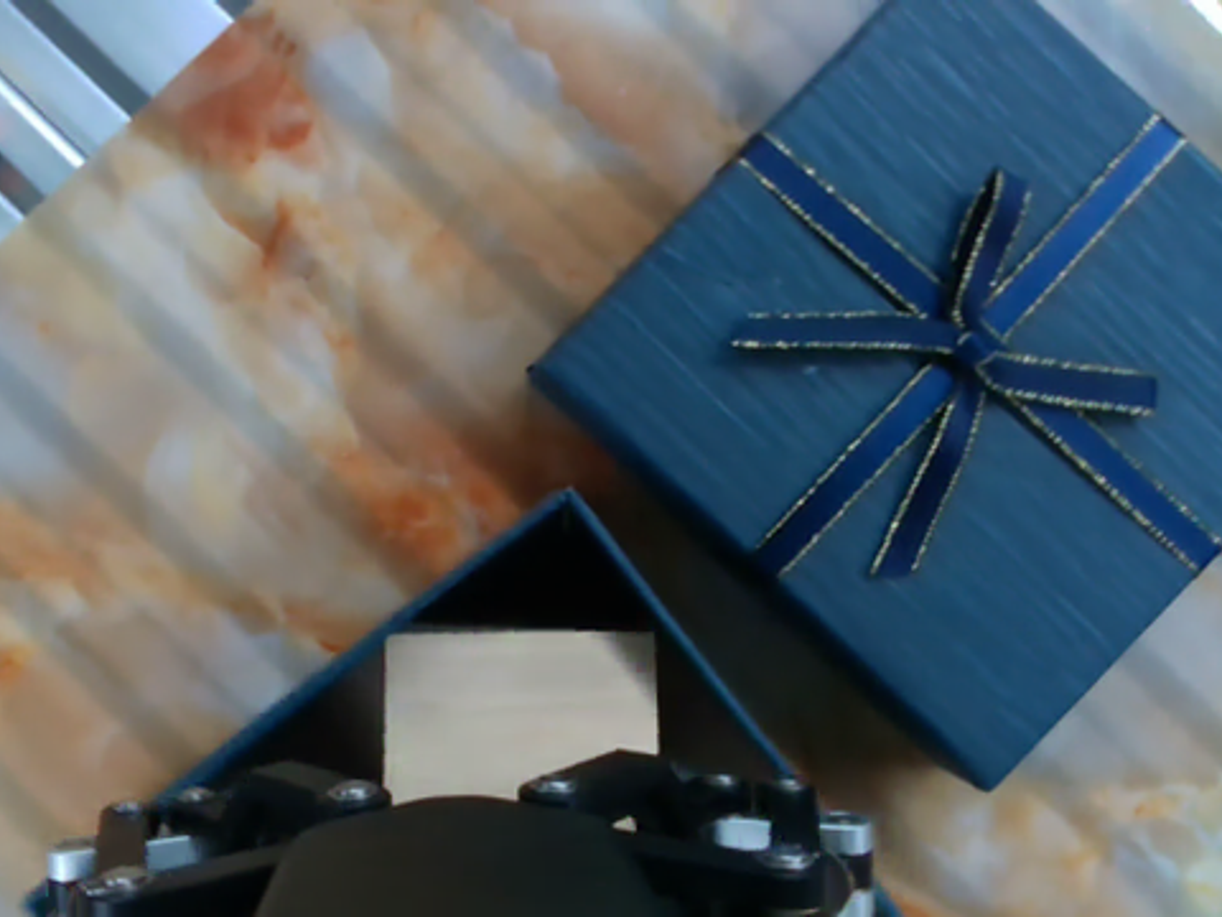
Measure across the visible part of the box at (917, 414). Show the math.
True size ≈ 14.8 cm
Endpoints: (758, 585), (1179, 135)
Apparent size = √((1179 − 758)² + (585 − 135)²) = 616 px
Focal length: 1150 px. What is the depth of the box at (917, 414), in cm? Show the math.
Distance = focal length × true size ÷ apparent size = 1150 × 14.8 ÷ 616 = 27.6 cm
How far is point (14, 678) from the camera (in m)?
0.314
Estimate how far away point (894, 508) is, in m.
0.277
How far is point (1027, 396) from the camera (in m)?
0.274
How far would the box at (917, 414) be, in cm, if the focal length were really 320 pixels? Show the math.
Distance = focal length × true size ÷ apparent size = 320 × 14.8 ÷ 616 = 7.7 cm
